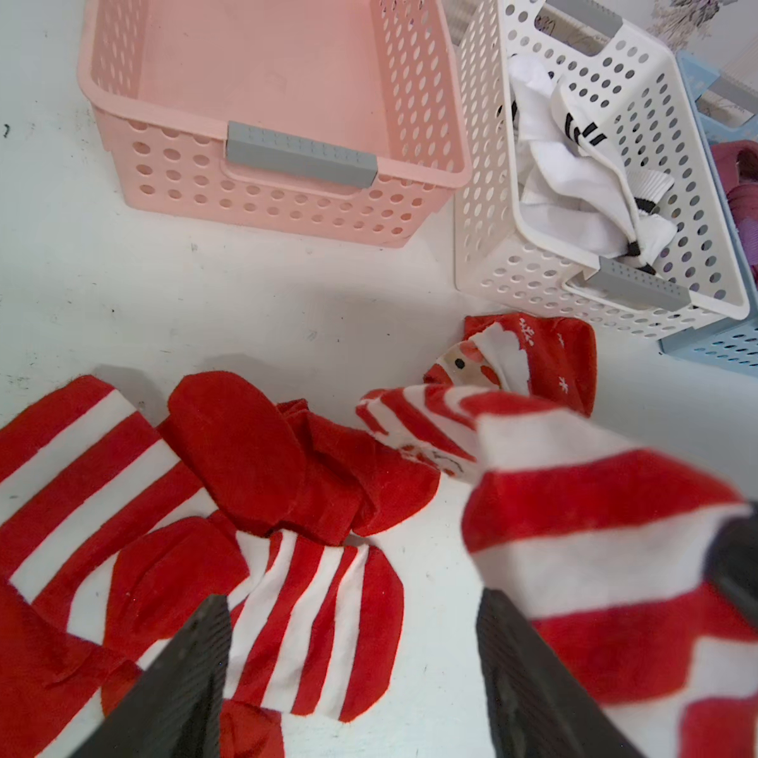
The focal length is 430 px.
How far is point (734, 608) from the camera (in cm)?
8.7
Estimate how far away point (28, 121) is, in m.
0.263
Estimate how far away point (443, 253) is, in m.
0.343
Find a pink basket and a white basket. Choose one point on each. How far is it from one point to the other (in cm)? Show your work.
Pink basket: pixel (337, 72), depth ≈ 36.8 cm
White basket: pixel (510, 261), depth ≈ 29.2 cm
Difference in the image plane ≈ 21.1 cm
Depth difference = 36.8 - 29.2 = 7.6 cm
Straight-line distance = √(difference in the image plane² + depth difference²) = √(21.1² + 7.6²) = 22.4 cm
